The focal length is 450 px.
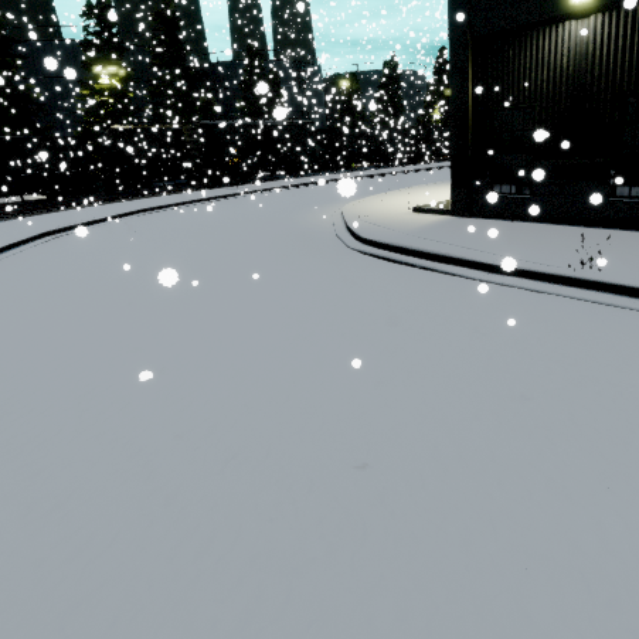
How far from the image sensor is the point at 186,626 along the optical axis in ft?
9.71

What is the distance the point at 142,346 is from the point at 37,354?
1.50 metres

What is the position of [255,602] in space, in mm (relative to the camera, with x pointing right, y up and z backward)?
(-356, -1689, -3019)

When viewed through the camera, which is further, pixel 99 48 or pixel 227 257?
pixel 99 48

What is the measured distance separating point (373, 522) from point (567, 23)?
478 inches

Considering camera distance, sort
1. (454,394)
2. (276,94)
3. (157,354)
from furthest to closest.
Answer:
(276,94), (157,354), (454,394)

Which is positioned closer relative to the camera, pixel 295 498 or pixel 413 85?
pixel 295 498

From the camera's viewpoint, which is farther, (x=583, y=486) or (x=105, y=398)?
(x=105, y=398)

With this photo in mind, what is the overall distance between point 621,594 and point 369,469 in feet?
6.22

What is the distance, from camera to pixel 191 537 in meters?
3.57

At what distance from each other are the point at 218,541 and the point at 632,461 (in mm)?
3282

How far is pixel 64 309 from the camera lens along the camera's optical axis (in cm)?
924

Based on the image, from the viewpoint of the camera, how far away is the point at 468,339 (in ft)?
20.0

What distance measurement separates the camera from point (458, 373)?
17.2ft

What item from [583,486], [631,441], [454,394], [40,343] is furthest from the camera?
[40,343]

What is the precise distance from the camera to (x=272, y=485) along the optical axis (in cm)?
394

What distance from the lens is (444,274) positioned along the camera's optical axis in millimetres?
9042

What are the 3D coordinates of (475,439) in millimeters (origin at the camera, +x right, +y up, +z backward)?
(1439, -1076, -4130)

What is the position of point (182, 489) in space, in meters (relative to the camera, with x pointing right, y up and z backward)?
(-1.09, -1.36, -4.06)

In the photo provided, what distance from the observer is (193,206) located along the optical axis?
2632cm

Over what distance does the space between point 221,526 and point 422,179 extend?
31.7m

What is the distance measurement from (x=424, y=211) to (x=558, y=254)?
6998 mm

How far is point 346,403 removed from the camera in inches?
195
